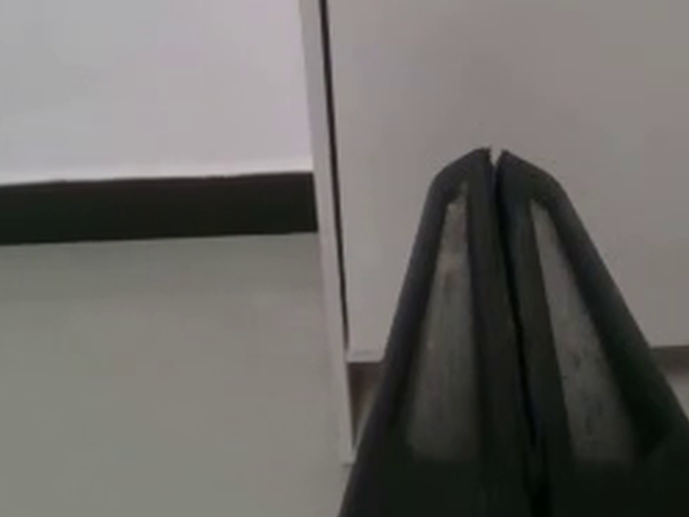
**please estimate depth for pixel (73, 45)
Answer in a sentence.**
Its depth is about 73.1 cm.

**Taking depth into account, what's the distance between pixel (377, 20) and pixel (17, 136)? Tell me briefly.**
Straight line: 48.9 cm.

**Measure the straight-line distance from pixel (73, 45) to pixel (643, 186). Tell me briefly.**
roughly 46.8 cm

**How far does pixel (239, 117) sit from pixel (206, 225)? Tell me briefly.**
~12.2 cm

**What's the camera's distance to pixel (377, 20)? Tell me briefly.**
Roughly 40.2 cm.

**what depth is pixel (239, 117) at
Tell me briefly.**
Roughly 78.2 cm.

